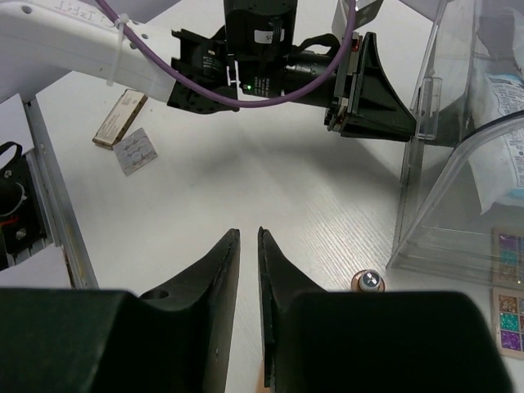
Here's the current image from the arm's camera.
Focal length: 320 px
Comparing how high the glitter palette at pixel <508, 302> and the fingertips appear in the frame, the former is lower.
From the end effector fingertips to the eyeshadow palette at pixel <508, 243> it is 10.4 in.
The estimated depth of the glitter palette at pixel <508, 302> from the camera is 14.2 in.
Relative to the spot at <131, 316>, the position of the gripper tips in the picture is higher.
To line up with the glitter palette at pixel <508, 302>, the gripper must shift right.
